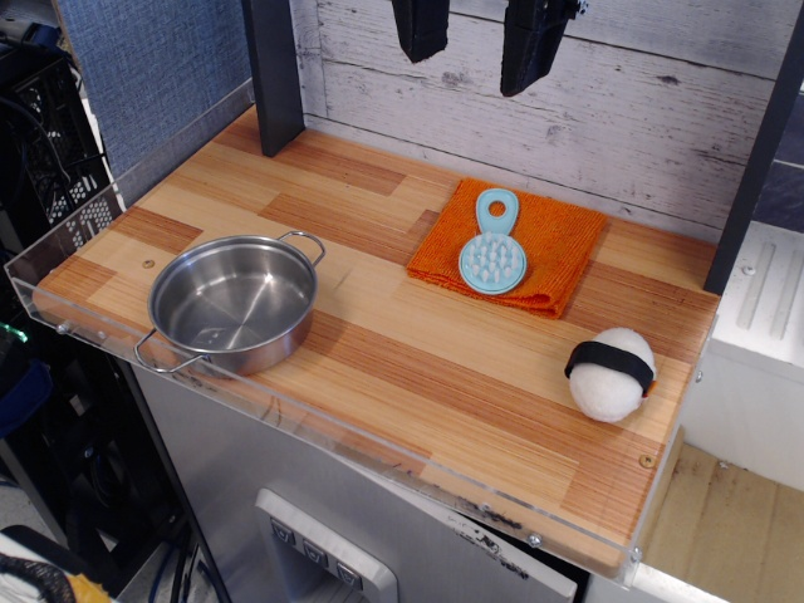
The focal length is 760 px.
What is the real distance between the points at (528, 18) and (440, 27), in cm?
7.3
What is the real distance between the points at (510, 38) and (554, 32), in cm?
2.5
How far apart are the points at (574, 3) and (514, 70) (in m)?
0.04
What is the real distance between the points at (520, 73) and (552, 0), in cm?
3.2
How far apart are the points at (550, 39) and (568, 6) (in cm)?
3.0
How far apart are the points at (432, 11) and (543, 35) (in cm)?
5.8
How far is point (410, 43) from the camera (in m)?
0.36
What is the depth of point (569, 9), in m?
0.30
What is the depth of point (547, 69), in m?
0.34
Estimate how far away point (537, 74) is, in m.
0.34
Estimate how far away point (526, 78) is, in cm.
32.7
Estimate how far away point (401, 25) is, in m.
0.35
